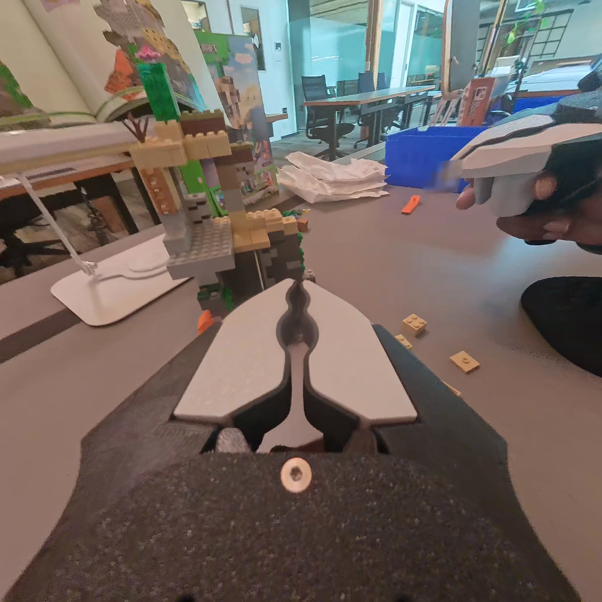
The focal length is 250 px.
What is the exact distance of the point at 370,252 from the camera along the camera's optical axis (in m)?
0.368

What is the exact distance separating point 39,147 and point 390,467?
356mm

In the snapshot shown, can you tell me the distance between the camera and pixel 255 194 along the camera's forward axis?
1.818 feet

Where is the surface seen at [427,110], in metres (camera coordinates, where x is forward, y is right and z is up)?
(4.528, 2.274, 3.421)

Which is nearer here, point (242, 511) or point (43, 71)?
point (242, 511)

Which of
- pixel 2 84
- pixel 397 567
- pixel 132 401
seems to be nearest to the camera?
pixel 397 567

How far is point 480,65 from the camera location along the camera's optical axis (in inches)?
122.30

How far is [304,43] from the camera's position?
16.269ft

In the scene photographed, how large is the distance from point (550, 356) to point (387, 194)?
1.412ft

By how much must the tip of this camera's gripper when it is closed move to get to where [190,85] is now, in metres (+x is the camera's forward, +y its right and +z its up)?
(0.158, -0.131, 0.248)

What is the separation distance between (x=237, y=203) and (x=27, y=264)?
93.26 inches

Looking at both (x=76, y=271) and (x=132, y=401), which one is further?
(x=76, y=271)

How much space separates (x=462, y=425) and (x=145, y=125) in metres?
0.228

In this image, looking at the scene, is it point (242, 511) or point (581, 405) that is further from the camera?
point (581, 405)

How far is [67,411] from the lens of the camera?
208mm

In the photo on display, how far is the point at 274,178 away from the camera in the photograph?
59.1 centimetres

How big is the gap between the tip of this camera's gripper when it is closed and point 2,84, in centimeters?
31.4

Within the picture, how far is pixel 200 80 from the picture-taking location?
1.070 ft

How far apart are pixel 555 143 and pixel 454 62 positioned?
93.8cm

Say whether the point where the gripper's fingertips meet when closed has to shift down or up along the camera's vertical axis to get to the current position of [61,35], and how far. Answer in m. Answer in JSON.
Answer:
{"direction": "up", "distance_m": 0.234}

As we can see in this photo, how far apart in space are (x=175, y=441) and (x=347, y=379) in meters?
0.046

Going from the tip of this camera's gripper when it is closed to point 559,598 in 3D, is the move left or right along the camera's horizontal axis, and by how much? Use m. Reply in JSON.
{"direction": "right", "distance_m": 0.041}

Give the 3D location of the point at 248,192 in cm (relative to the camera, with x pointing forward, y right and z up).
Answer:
(53.9, -11.2, 23.2)

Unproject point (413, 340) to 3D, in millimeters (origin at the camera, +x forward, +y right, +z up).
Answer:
(239, 107, -37)

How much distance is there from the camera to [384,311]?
10.64 inches

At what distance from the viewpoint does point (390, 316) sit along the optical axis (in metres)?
0.265

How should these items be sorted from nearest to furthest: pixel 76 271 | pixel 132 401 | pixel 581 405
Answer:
pixel 132 401
pixel 581 405
pixel 76 271
